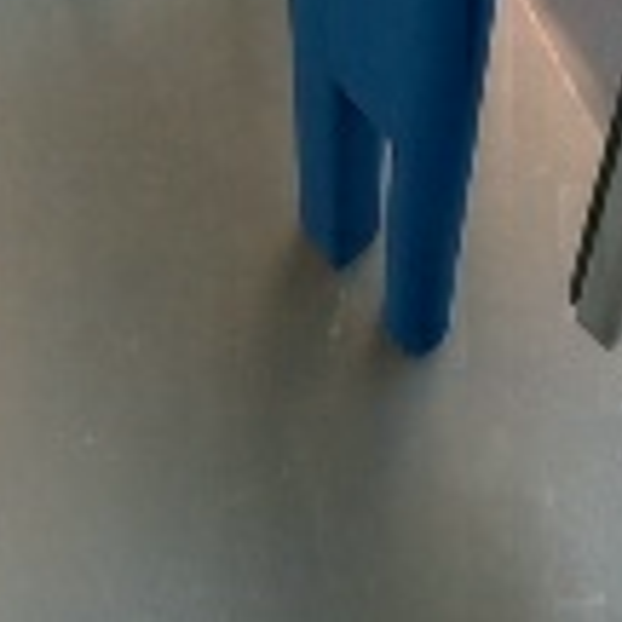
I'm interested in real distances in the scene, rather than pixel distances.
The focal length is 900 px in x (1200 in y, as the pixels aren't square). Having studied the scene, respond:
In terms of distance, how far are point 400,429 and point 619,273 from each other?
75mm

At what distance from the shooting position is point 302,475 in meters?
0.187

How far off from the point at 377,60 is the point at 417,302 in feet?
0.160

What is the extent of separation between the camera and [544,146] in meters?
0.217

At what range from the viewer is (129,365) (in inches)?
7.77

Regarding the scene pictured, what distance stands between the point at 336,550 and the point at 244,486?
21 mm

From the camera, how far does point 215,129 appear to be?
22.1cm

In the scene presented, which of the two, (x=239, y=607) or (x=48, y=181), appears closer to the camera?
(x=239, y=607)

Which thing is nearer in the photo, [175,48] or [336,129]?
[336,129]

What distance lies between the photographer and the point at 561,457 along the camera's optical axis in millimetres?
186

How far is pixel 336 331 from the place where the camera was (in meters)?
0.199

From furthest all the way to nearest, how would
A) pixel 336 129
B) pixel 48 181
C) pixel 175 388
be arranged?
pixel 48 181, pixel 175 388, pixel 336 129

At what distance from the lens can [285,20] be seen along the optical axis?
0.234 metres

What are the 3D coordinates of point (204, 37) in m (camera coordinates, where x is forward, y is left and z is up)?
(0.233, 0.027, 0.054)

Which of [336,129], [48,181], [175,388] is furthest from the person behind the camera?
[48,181]

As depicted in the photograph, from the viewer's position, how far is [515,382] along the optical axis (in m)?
0.193

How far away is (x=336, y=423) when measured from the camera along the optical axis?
0.626ft

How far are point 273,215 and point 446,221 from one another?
0.058 m

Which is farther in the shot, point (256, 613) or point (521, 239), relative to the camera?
point (521, 239)

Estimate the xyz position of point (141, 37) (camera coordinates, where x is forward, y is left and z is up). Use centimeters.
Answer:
(23.3, 4.4, 5.4)

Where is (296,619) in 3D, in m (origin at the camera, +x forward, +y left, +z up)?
(0.176, 0.002, -0.044)

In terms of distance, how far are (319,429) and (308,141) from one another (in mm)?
45

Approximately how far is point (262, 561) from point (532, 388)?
6.3 centimetres
